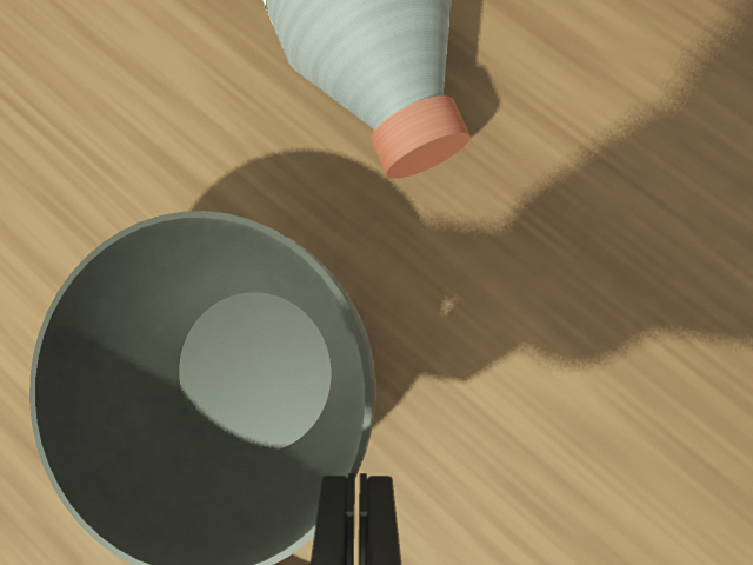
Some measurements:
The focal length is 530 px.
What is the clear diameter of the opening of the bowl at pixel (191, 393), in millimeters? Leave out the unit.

108

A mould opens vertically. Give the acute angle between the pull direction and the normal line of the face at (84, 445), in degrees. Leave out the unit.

77

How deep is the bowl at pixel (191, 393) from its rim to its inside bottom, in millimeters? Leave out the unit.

48

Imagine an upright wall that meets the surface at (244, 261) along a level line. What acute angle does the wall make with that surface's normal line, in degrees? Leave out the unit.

53

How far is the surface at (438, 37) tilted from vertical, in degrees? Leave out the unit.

24

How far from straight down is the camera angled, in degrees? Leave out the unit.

9

